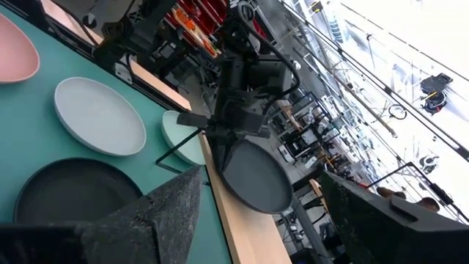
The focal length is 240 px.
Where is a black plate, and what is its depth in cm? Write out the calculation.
Pixel: (78, 189)
Endpoints: (20, 193), (136, 186)
Size in pixels = sqrt((136 - 20)**2 + (193 - 186)**2) = 116 px
Real size ~ 17.2 cm
Depth = focal length * real size / size in pixels = 240 * 17.2 / 116 = 35.6 cm
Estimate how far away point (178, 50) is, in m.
3.045
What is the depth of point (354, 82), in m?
4.827
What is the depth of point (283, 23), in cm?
517.0
